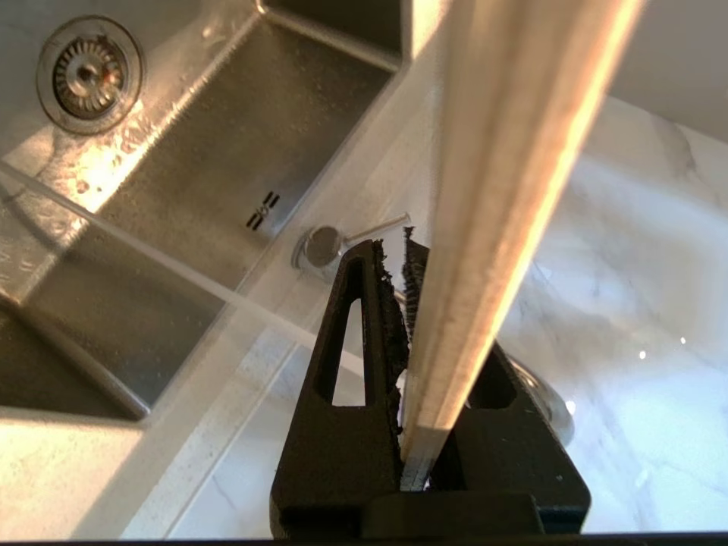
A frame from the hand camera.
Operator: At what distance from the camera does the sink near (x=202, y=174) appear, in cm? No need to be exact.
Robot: It's roughly 56 cm from the lens.
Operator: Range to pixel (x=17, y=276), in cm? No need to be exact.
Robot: Maybe 49 cm.
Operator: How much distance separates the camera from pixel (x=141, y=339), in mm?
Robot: It's roughly 502 mm from the lens.
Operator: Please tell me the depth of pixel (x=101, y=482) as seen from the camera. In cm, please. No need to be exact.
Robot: It's about 43 cm away.
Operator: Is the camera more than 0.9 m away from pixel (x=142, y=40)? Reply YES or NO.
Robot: NO
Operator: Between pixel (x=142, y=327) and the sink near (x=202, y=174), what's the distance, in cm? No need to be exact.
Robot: ~19 cm
